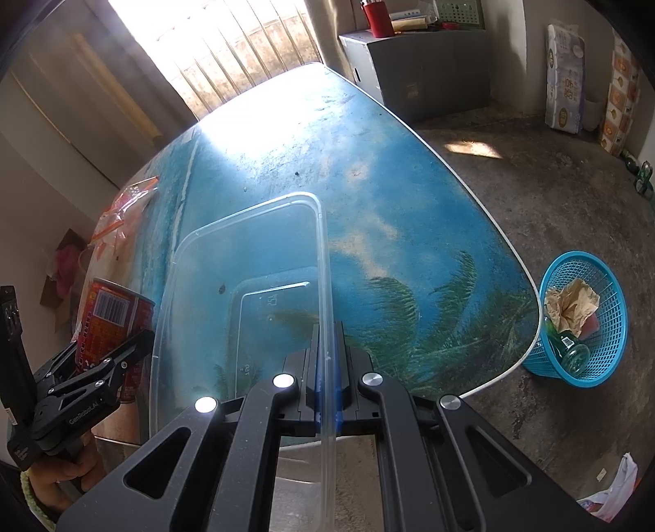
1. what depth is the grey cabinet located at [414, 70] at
Approx. 66.5 centimetres
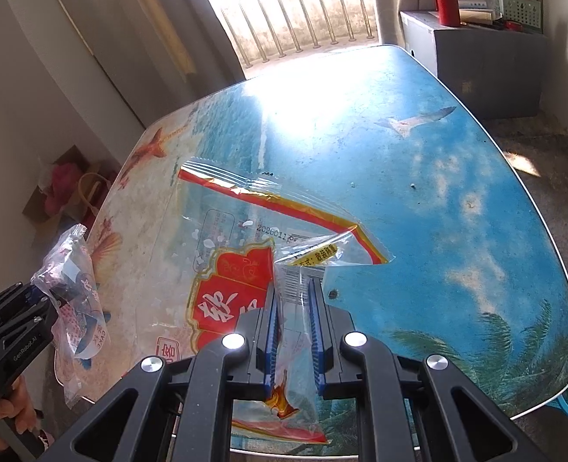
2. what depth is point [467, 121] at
Approx. 23.2 centimetres
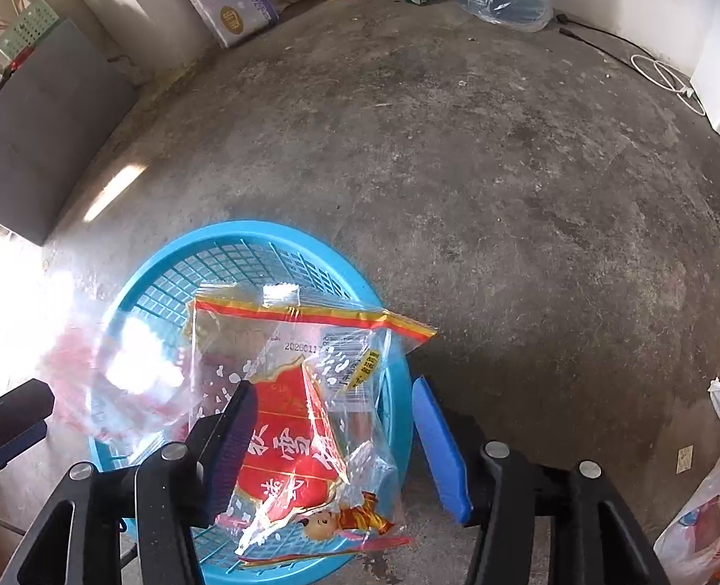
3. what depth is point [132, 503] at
Approx. 5.5 centimetres
